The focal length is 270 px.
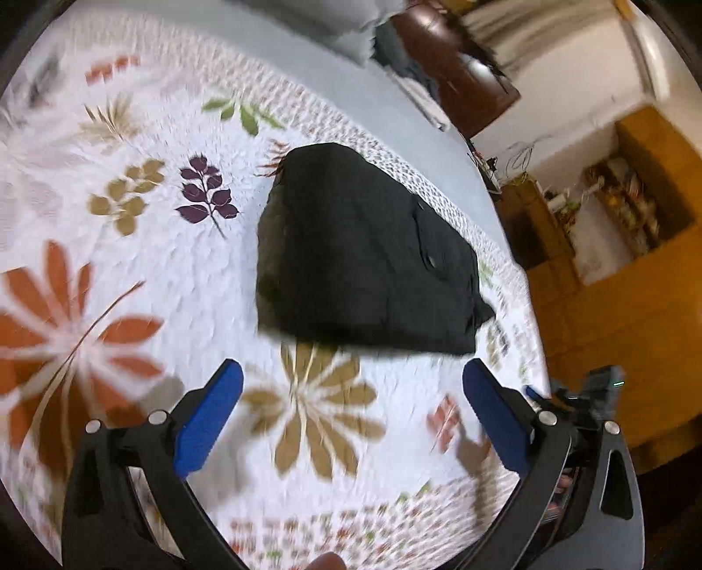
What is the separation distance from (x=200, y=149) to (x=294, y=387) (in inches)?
10.28

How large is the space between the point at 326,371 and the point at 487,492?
0.364m

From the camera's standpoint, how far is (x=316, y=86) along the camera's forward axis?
480 mm

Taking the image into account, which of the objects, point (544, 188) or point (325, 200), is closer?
point (325, 200)

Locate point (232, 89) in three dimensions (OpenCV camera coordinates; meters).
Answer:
(-0.182, -0.305, 0.299)

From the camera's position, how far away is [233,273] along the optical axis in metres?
0.215

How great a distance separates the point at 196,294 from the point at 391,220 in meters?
0.200

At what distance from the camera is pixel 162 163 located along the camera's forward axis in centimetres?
19.2

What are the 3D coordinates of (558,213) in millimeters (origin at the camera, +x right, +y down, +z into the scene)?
(2085, -769, 2064)

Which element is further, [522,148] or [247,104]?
[522,148]

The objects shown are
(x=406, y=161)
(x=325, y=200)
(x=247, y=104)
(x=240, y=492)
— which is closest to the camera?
(x=240, y=492)

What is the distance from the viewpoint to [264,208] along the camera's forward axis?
26.8 centimetres

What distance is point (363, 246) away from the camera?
0.228m

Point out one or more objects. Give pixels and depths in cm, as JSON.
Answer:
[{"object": "black pants", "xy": [364, 254], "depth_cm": 22.5}, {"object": "white floral bedspread", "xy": [145, 272], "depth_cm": 15.7}]

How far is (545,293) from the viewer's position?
1.608 meters

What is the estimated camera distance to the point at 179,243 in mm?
187

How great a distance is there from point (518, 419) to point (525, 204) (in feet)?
8.185

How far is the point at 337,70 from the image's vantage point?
0.600 m
